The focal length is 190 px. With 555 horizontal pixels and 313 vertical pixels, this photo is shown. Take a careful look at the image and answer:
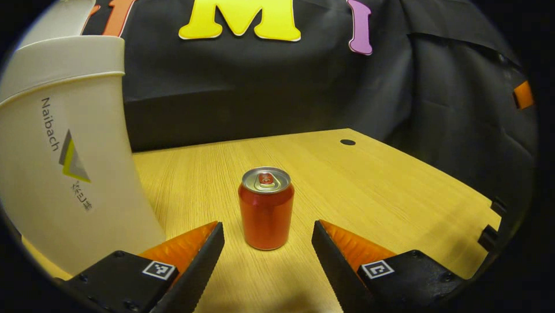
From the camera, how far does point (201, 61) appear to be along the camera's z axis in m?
0.38

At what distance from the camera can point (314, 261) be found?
19.4 cm

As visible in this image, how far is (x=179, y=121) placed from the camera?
0.44 metres

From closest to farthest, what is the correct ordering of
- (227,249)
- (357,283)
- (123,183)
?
(357,283) < (123,183) < (227,249)

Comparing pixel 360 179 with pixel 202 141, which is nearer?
pixel 360 179

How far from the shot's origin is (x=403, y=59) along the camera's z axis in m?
0.58

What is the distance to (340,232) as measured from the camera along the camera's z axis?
11.9 centimetres

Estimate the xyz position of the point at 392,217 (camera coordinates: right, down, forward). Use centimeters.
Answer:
(19.7, 11.8, 25.6)

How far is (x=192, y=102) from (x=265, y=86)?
0.21 meters

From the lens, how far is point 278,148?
0.51 metres

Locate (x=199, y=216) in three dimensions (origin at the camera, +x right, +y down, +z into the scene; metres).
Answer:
(-0.123, 0.109, 0.263)

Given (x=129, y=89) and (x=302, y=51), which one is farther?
(x=302, y=51)

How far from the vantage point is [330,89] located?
1.848 ft

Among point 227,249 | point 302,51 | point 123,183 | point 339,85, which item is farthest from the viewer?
point 339,85

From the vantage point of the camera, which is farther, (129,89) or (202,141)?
(202,141)

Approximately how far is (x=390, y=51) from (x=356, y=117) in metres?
0.39

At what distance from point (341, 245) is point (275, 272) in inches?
4.95

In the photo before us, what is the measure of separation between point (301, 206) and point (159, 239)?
0.23 m

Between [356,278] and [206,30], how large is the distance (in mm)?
557

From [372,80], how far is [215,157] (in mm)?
655

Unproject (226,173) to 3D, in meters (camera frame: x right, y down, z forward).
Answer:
(-0.110, 0.043, 0.387)

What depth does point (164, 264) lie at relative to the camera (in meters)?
0.07

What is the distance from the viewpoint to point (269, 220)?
182 millimetres
